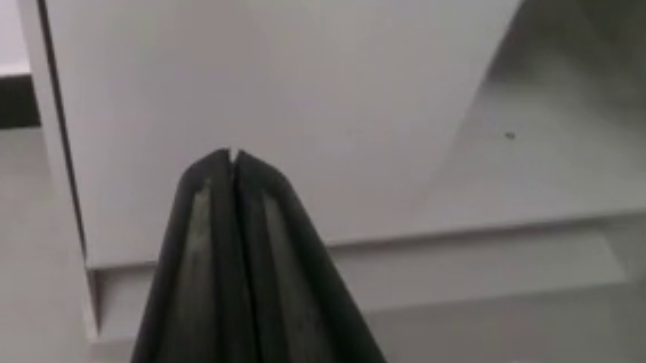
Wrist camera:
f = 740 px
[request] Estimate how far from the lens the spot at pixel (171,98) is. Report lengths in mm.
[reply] about 337 mm
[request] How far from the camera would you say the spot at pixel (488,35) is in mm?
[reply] about 364 mm
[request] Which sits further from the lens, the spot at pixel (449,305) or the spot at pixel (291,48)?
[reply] the spot at pixel (449,305)
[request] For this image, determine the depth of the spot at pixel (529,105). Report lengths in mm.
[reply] about 570 mm
